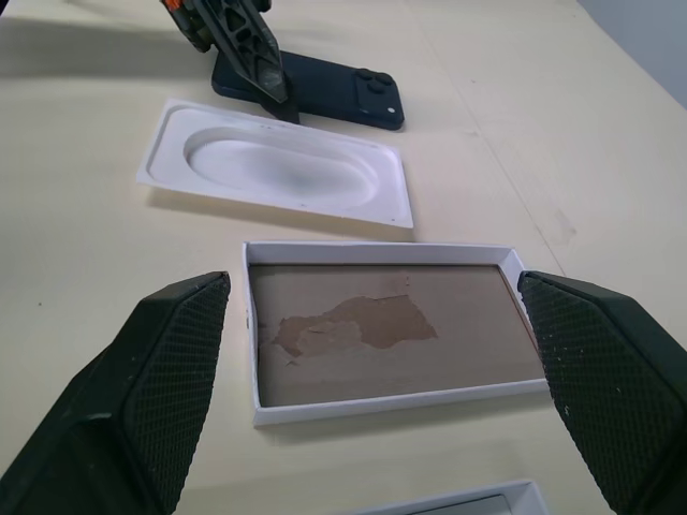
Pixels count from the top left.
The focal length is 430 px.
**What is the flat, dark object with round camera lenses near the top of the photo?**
A phone.

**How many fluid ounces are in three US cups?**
There are 24 US fluid ounces in three US cups.

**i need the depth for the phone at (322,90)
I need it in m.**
0.338 meters.

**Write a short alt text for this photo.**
A gripper's dark fingers reach over a pale table holding white trays and a dark phone.

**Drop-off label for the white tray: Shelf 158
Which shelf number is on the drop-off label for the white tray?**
The label says Shelf 158.

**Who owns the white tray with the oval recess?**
Can't tell from the photo.

